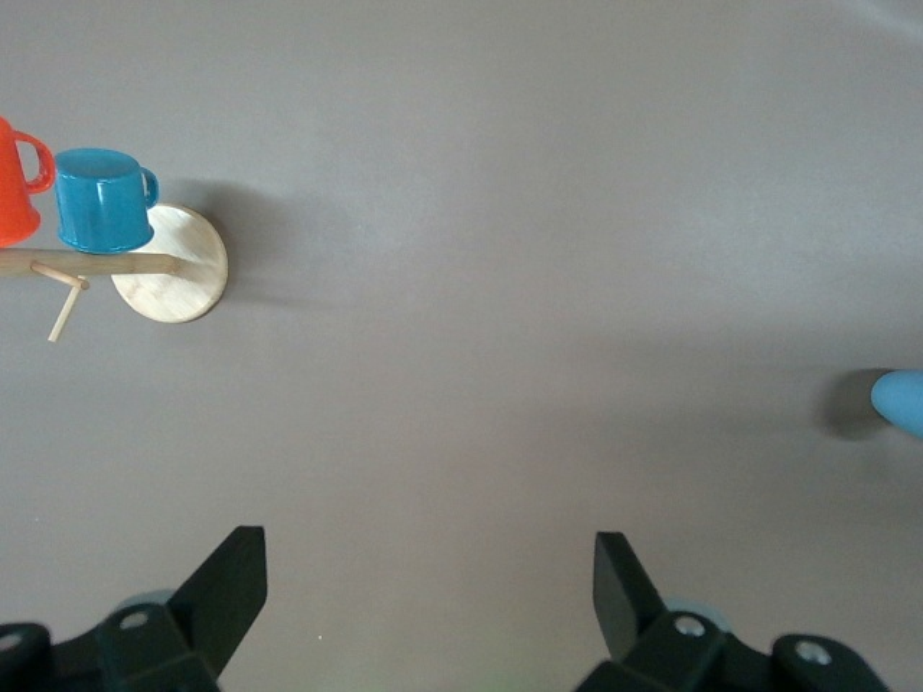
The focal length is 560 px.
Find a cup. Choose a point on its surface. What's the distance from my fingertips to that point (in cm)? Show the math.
Where the fingertips would meet: at (430, 563), depth ~ 16.4 cm
Cup: at (900, 401), depth ~ 56.5 cm
Ahead = object depth - fingertip depth = 56.5 - 16.4 = 40.1 cm
Right of the fingertips ~ 45.3 cm
Down from the fingertips ~ -1.2 cm
Total distance = sqrt(ahead**2 + right**2 + down**2) = sqrt(40.1**2 + 45.3**2 + (-1.2)**2) = 60.5 cm
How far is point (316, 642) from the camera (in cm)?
68.8
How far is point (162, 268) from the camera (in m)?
0.591
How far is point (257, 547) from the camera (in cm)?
14.8
